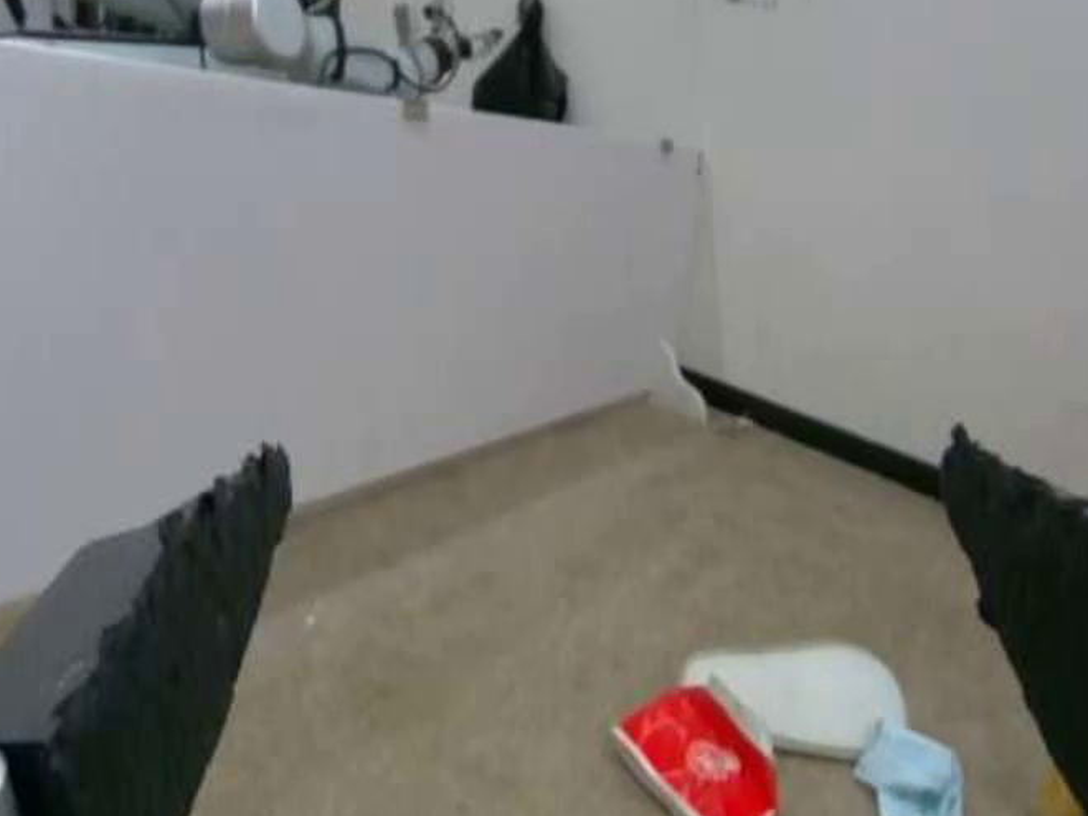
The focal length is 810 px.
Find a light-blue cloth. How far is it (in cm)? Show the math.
Position in the image: (915, 773)
Edge pixels: (862, 782), (961, 782)
Span in pixels = 961 − 862 = 99 px
True span ≈ 9.6 cm
Distance = focal length × true span / span in pixels = 810 × 9.6 / 99 = 78.5 cm
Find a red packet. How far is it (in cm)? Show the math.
Position in the image: (695, 745)
Edge pixels: (671, 810), (761, 725)
Span in pixels = √((761 − 671)² + (810 − 725)²) = 124 px
True span ≈ 10.6 cm
Distance = focal length × true span / span in pixels = 810 × 10.6 / 124 = 69.2 cm
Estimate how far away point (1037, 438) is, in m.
1.426
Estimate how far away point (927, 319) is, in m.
1.512
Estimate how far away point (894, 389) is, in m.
1.559
